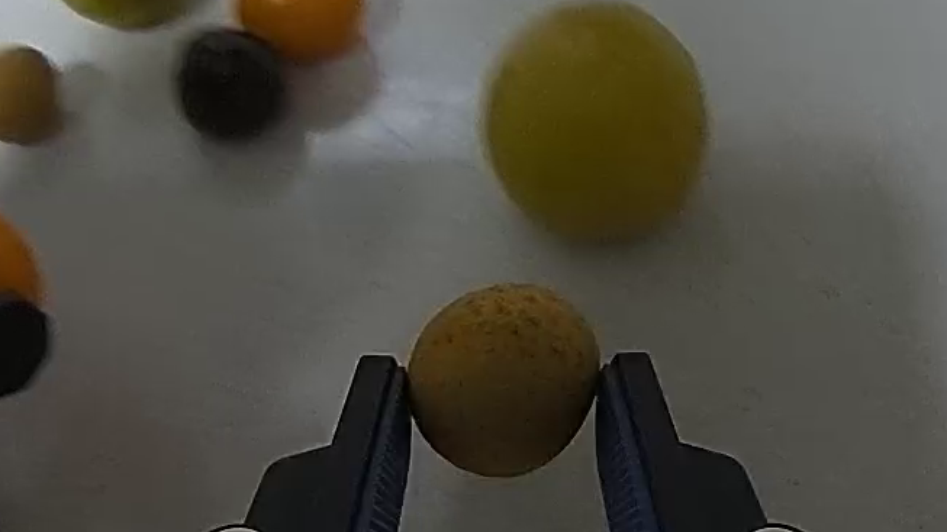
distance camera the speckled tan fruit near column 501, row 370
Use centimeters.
Looks like 11.3 cm.

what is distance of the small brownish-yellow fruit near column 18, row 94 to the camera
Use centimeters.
It's 21.8 cm away.

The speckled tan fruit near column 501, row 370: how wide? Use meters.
Around 0.027 m, I'd say.

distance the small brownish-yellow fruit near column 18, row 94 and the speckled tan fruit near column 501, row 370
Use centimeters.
They're about 17.3 cm apart.

